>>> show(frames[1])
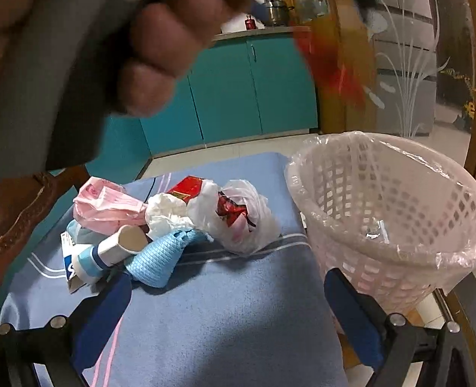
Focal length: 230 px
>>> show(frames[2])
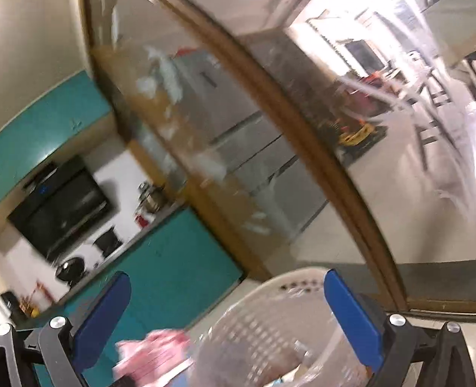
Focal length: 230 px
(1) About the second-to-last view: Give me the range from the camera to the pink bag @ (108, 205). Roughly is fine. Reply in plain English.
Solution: Roughly 0.24 meters from the viewpoint.
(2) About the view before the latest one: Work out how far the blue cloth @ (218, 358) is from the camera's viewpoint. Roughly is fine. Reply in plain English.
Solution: About 0.15 meters from the camera.
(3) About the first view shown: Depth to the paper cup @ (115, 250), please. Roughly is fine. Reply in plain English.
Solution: 0.21 meters, roughly.
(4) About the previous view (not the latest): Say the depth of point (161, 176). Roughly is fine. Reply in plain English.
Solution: The depth is 0.45 meters.
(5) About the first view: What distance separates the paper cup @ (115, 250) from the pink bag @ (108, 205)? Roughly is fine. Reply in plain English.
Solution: approx 0.06 meters
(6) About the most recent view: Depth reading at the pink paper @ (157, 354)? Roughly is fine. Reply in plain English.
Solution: 0.20 meters.
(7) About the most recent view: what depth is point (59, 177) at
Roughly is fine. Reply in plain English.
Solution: Somewhere near 1.52 meters.
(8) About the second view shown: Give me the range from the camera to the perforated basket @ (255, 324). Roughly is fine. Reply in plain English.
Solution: Depth: 0.41 meters.
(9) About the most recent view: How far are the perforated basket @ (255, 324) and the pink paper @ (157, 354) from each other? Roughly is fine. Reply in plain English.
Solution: Looks like 0.25 meters.
